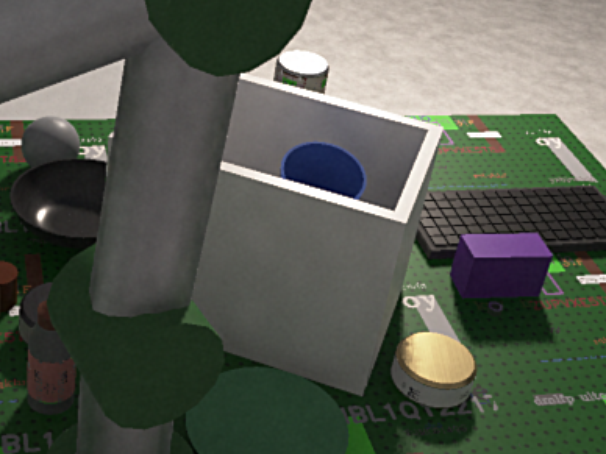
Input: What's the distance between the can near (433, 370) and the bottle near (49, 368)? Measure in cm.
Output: Approx. 39 cm.
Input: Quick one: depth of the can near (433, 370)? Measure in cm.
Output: Approx. 112 cm.
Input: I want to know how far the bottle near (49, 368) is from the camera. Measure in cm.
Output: Approx. 100 cm.
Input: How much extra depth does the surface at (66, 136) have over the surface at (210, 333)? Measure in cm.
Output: Approx. 50 cm.
